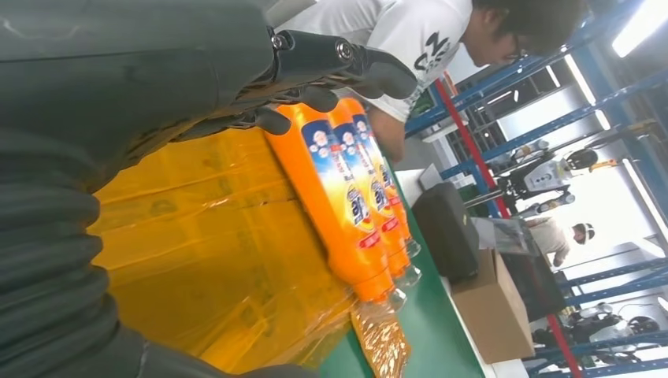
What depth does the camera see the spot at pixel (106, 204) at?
231 millimetres, roughly.
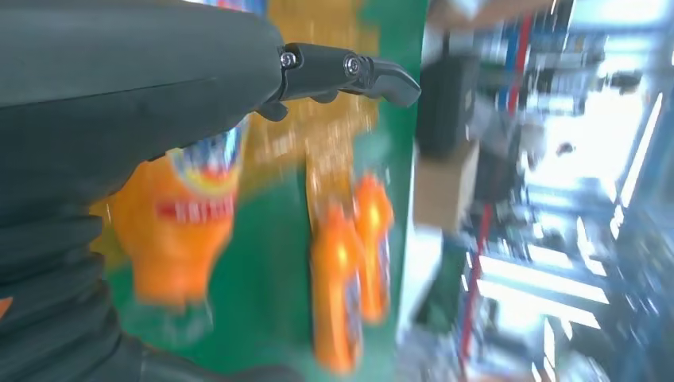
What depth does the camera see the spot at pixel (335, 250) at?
457 millimetres, roughly.
